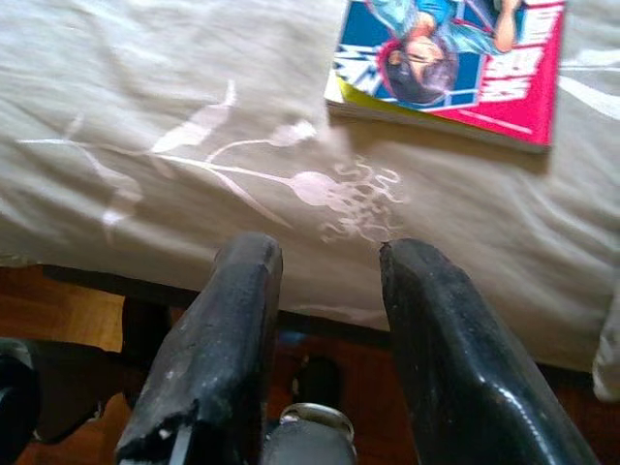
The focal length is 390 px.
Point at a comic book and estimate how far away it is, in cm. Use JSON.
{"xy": [463, 67], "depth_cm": 25.2}
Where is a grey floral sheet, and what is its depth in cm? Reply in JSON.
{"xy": [167, 128], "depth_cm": 25.7}
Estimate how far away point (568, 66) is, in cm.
25.5
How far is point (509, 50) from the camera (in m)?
0.256
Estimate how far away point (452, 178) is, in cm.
24.5
